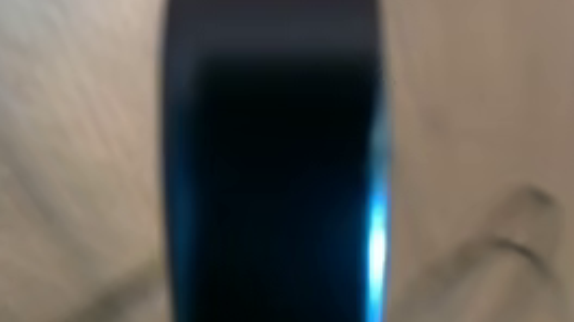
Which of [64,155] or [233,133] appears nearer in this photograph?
[233,133]

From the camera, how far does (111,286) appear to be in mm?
301

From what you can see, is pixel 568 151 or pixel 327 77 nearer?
pixel 327 77

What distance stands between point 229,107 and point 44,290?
0.832 ft

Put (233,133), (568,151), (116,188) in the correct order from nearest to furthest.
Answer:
(233,133) → (116,188) → (568,151)

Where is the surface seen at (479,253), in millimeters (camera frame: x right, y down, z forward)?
(141, 68, 516)

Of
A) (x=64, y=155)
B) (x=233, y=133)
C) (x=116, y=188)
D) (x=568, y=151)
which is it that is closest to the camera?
(x=233, y=133)

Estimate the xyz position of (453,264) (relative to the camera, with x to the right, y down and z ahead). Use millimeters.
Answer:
(118, 74, 498)

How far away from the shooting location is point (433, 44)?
35.3cm

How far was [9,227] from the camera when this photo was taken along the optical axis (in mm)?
255

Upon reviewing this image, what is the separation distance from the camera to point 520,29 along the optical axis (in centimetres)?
39.5

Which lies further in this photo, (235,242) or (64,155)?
(64,155)

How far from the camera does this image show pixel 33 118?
0.783 ft

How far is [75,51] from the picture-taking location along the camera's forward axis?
0.236m

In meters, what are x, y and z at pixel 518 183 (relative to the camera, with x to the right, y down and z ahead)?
(0.162, 0.016, 0.495)

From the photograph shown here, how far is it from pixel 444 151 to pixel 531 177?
0.125 m

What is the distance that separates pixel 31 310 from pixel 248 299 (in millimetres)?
253

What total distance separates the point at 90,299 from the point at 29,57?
0.116 m

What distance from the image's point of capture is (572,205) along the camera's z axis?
57.9 cm

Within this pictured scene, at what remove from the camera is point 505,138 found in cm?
44.7

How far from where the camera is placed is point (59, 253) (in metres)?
0.275

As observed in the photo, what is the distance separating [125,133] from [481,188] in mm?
275

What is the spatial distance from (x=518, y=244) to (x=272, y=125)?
0.542 m
